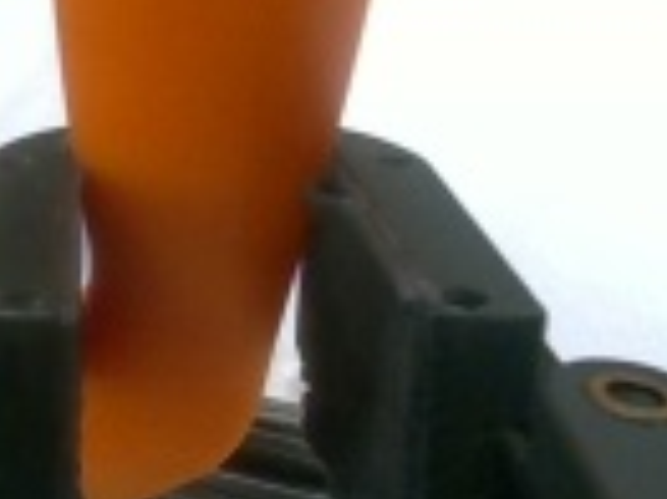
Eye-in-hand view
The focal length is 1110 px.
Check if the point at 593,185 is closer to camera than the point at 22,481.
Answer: nope
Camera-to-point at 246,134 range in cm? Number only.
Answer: 9.0
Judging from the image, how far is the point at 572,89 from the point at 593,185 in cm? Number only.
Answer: 4.8
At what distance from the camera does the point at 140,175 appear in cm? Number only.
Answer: 9.1
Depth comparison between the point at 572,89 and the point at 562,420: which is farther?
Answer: point at 572,89
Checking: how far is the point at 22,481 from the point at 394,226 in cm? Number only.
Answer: 3.5
